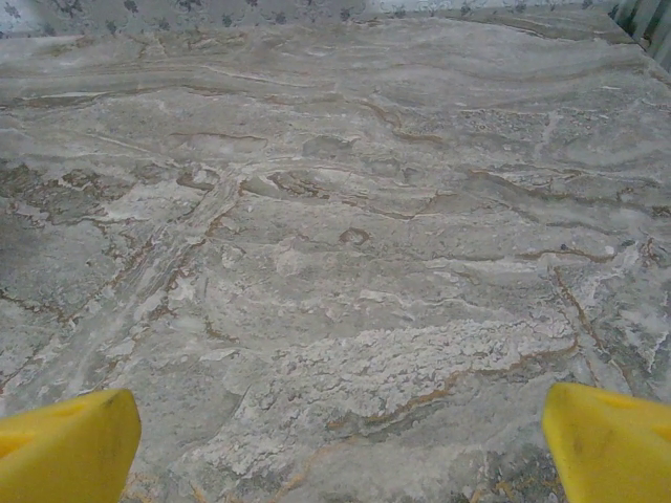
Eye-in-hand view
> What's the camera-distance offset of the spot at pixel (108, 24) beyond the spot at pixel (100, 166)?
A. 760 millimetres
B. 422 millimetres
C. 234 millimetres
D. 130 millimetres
D
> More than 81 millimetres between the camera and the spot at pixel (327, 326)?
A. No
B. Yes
B
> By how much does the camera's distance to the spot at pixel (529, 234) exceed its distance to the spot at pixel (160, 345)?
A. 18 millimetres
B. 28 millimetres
B
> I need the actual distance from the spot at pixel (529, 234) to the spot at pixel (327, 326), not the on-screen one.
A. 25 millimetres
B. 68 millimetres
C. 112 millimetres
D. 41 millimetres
C
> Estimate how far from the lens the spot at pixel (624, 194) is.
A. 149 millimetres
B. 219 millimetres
B
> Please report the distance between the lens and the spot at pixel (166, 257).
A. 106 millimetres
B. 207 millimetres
B
